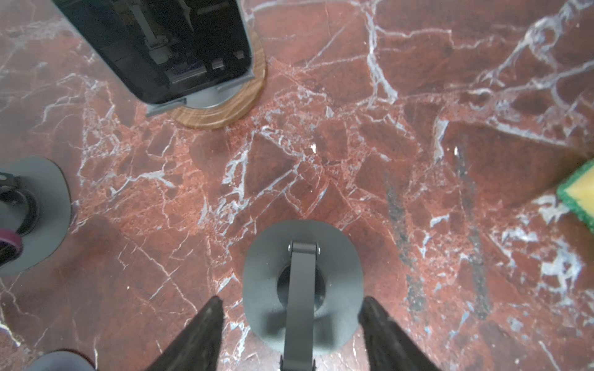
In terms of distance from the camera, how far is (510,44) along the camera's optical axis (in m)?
0.160

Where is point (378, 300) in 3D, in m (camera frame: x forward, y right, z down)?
(0.141, 0.060, 0.071)

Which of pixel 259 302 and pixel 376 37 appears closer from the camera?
pixel 259 302

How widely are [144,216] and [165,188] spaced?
0.025 m

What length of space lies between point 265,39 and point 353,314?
20.3 centimetres

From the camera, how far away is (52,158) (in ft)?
0.565

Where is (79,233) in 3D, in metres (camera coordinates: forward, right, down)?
(0.161, -0.162, 0.033)

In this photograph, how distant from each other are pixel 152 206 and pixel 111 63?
0.306ft

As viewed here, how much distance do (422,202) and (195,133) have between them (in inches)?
6.97

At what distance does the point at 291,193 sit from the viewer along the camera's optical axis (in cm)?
15.5

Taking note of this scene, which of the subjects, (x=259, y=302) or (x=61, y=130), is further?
(x=61, y=130)

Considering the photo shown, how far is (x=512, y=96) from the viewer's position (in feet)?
0.506

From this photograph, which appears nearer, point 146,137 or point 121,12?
point 121,12

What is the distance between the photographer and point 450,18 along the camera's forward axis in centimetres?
16.7

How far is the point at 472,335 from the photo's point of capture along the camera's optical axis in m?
0.134

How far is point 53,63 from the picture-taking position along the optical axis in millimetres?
186

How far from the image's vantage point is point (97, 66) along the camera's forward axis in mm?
182

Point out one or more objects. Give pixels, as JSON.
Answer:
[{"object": "empty grey phone stand", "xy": [302, 283]}, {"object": "yellow-green sponge", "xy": [578, 192]}]
